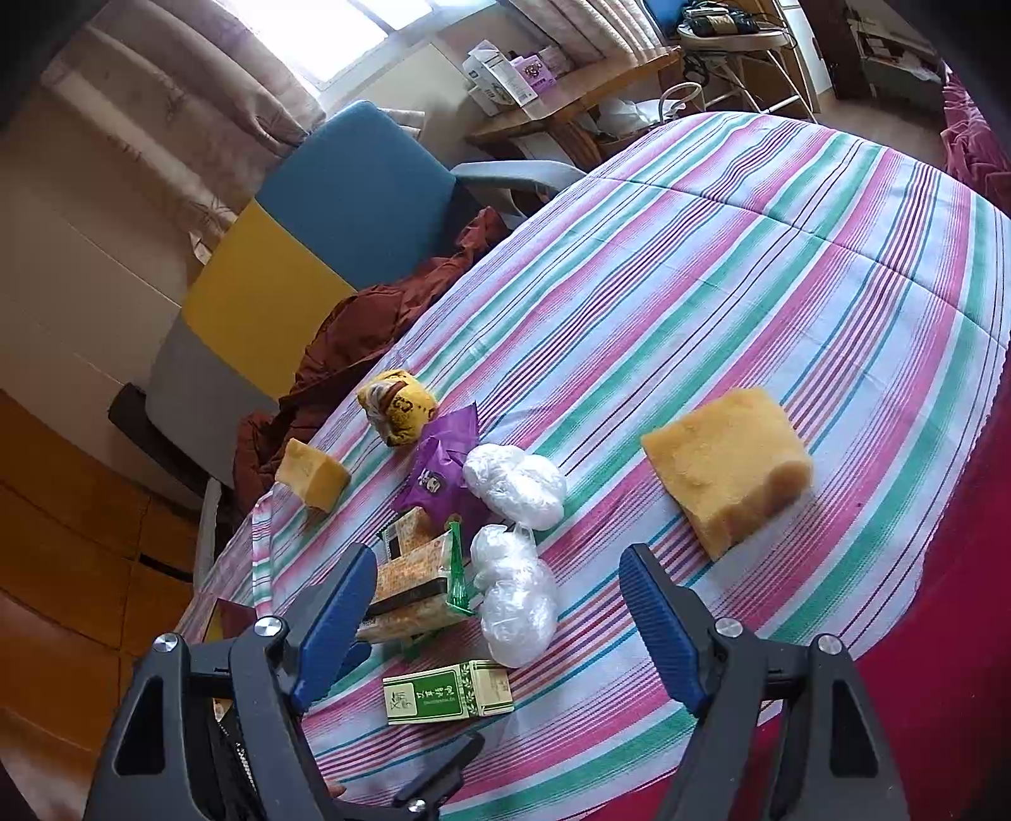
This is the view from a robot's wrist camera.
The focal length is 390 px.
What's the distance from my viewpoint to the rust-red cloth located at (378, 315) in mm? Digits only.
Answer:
553
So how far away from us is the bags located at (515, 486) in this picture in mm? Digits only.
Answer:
213
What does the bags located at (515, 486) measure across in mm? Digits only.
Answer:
40
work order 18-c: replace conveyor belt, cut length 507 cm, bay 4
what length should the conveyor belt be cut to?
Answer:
507 cm
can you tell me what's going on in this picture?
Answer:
a gripper is reaching over a striped cloth with snack packets, tied plastic bags, a small green and cream box and some yellowish blocks on it, with a chair and a window behind.
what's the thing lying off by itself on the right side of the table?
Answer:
it's a yellowish-tan, roughly square spongy block with a darker brown patch on one corner.
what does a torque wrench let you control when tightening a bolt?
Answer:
how much torque you apply
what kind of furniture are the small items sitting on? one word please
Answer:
table
